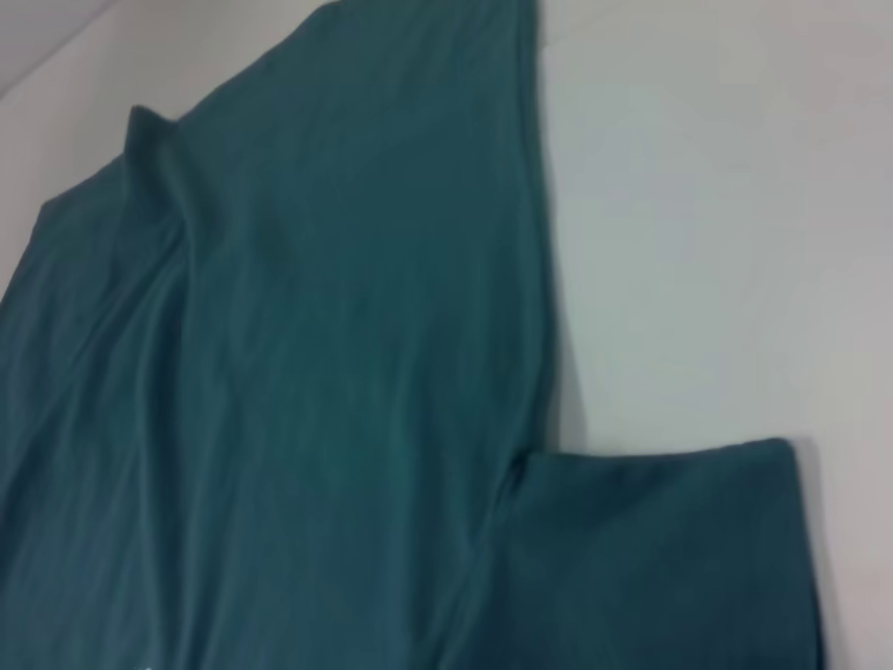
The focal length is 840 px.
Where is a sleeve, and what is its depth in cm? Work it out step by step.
Location: (649, 561)
Edges: (482, 554), (808, 554)
Span in the image = 808 - 482 = 326 px
Real span: about 9.6 cm
Distance from the camera = focal length * real span / span in the image = 840 * 9.6 / 326 = 24.7 cm
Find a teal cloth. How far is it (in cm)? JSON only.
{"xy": [276, 327], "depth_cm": 41.7}
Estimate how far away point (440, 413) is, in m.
0.312
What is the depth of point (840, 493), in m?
0.219
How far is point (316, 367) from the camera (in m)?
0.378
